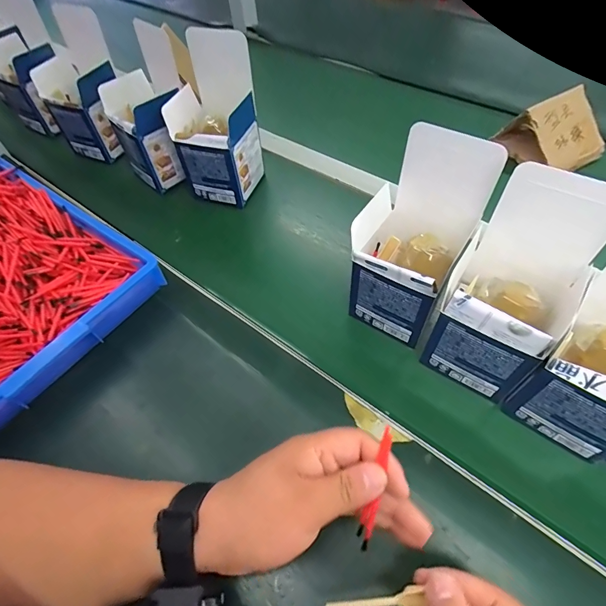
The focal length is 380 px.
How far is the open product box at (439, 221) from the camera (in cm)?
35.4
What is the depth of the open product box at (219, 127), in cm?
50.7
